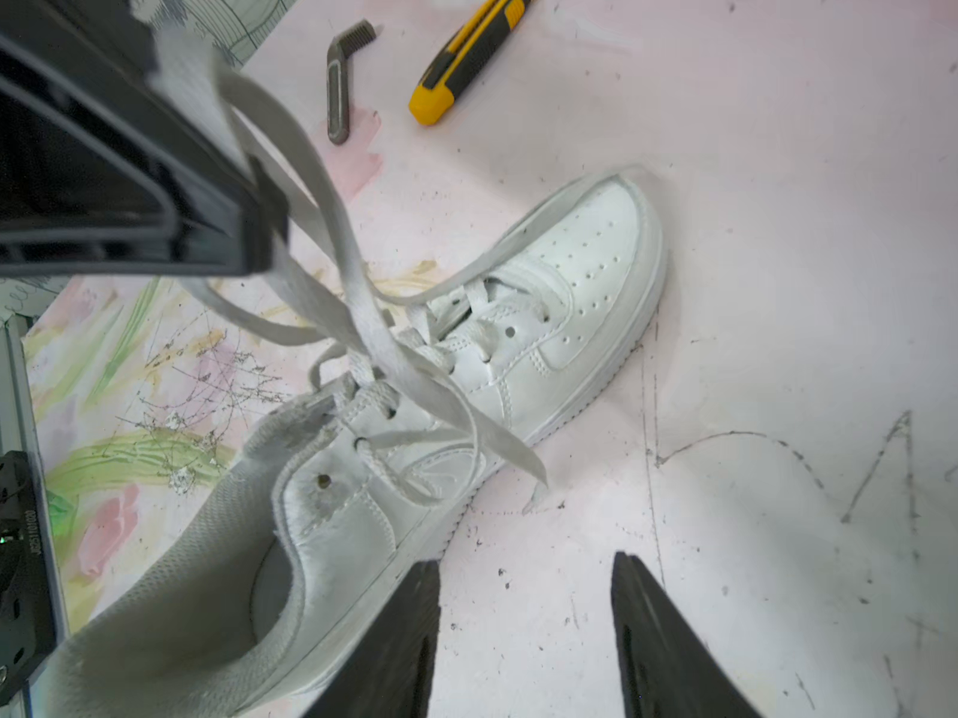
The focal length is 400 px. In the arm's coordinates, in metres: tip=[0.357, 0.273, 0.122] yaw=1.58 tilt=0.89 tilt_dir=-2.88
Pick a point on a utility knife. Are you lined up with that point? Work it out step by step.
Utility knife: at (463, 61)
Spot straight below the gripper: (591, 555)
Offset right in the image ~ -0.073 m
Offset up in the image ~ 0.314 m
Image right, in the arm's axes = (cos(yaw), sin(yaw)) = (cos(1.58), sin(1.58)) = (-0.009, 1.000)
Image up, in the arm's axes = (-sin(yaw), cos(yaw)) = (-1.000, -0.009)
Move = offset right * image right + offset up * image up = -0.073 * (-0.009, 1.000) + 0.314 * (-1.000, -0.009) = (-0.313, -0.076) m
New position = tip + move = (0.357, 0.273) + (-0.313, -0.076) = (0.044, 0.197) m
Length of the move = sqrt((-0.313)**2 + (-0.076)**2) = 0.322 m
Lined up (within 0.02 m)? 0.322 >= 0.02, so no
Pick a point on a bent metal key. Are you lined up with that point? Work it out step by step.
Bent metal key: at (340, 80)
Spot straight below the gripper: (591, 555)
Offset right in the image ~ -0.204 m
Offset up in the image ~ 0.362 m
Image right, in the arm's axes = (cos(yaw), sin(yaw)) = (cos(1.58), sin(1.58)) = (-0.009, 1.000)
Image up, in the arm's axes = (-sin(yaw), cos(yaw)) = (-1.000, -0.009)
Move = offset right * image right + offset up * image up = -0.204 * (-0.009, 1.000) + 0.362 * (-1.000, -0.009) = (-0.360, -0.207) m
New position = tip + move = (0.357, 0.273) + (-0.360, -0.207) = (-0.003, 0.066) m
Length of the move = sqrt((-0.360)**2 + (-0.207)**2) = 0.415 m
Lined up (within 0.02 m)? 0.415 >= 0.02, so no
